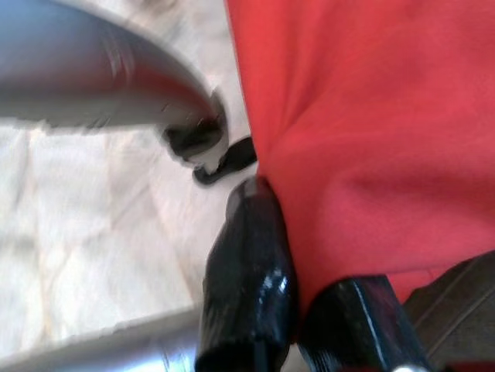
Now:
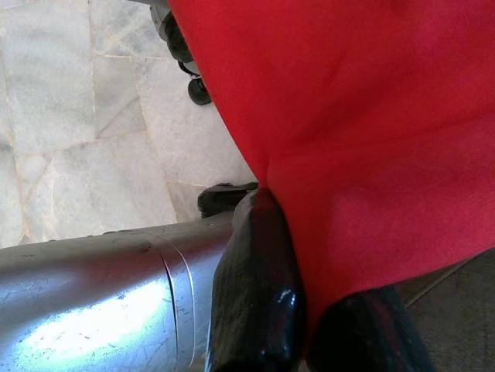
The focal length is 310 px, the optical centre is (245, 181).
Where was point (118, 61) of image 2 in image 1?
[130, 157]
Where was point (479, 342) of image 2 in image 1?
out of view
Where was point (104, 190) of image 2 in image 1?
[121, 276]
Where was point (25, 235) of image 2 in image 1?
[44, 330]
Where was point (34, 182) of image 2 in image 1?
[55, 275]
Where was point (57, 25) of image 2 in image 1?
[77, 133]
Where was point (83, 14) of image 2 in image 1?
hidden
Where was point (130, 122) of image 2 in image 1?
[142, 209]
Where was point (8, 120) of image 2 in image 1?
[33, 219]
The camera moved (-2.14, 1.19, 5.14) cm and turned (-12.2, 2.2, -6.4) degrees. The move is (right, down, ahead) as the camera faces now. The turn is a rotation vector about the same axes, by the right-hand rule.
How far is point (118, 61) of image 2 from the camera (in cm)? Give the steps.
Same point in image 1: (130, 157)
Lens distortion: small
Without the rotation = (130, 157) rotated by (12.2, -2.2, 6.4) degrees = (118, 73)
Disparity in y = 73 - 61 = 12 px
Pixels from centre = 73 - 181 = -108 px
Depth = (focal length · move down - pixels from centre · move ahead) / disparity = (310 · 1.19 - (-108) · 5.14) / 12 = (368.9 - (-555.12)) / 12 = 924.02 / 12 = 77.0 cm
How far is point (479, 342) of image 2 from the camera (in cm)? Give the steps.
Same point in image 1: out of view, so can't triangulate
Depth ≈ 25.5 cm
